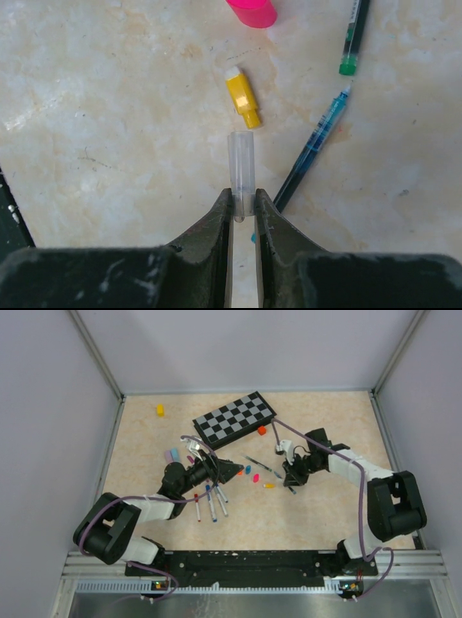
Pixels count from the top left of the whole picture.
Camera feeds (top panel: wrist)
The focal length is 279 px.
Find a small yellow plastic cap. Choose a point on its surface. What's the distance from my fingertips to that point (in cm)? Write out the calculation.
Where the fingertips would meet: at (246, 193), depth ~ 14.9 cm
Small yellow plastic cap: at (243, 99), depth ~ 17.8 cm
Ahead = object depth - fingertip depth = 17.8 - 14.9 = 2.9 cm
Right of the fingertips ~ -0.3 cm
Down from the fingertips ~ -5.6 cm
Distance = sqrt(ahead**2 + right**2 + down**2) = sqrt(2.9**2 + (-0.3)**2 + (-5.6)**2) = 6.3 cm
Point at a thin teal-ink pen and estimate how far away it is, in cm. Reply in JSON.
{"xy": [311, 149], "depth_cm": 17.6}
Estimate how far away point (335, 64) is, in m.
0.173
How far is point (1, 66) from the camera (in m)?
0.231
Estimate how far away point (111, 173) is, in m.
0.221
